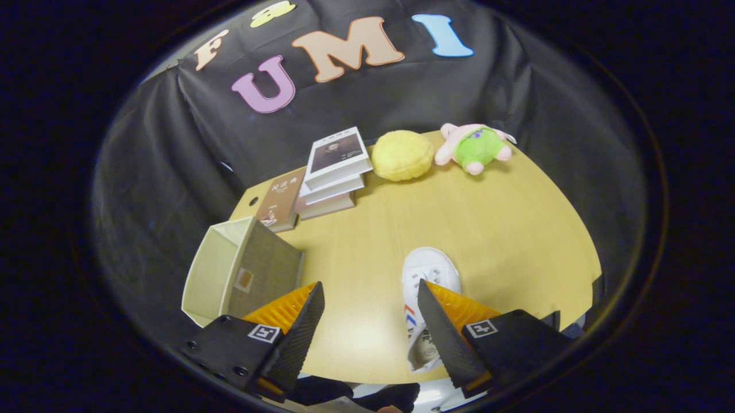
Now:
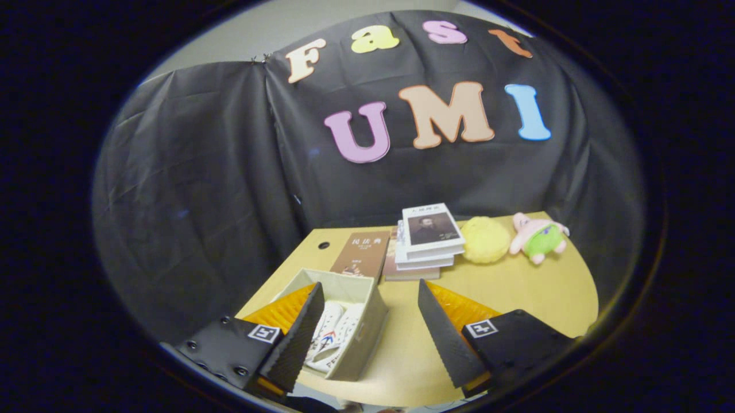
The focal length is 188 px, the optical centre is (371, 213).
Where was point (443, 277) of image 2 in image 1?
[359, 204]
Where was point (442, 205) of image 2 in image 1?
[353, 128]
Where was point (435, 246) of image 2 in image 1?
[335, 168]
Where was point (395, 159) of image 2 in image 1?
[305, 98]
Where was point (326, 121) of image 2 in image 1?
[233, 88]
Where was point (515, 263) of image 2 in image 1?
[448, 177]
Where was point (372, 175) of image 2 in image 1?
[287, 120]
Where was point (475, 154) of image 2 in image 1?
[387, 76]
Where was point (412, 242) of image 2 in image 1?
[313, 169]
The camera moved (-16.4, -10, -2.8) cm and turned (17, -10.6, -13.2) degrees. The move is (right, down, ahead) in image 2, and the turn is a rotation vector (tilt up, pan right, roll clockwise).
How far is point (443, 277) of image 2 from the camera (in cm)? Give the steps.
In image 1: (359, 204)
Lens distortion: too large to triangulate
Depth by eye ~ 49.9 cm
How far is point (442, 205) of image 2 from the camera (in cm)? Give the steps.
In image 1: (353, 128)
Lens distortion: too large to triangulate
Depth by eye ~ 70.8 cm
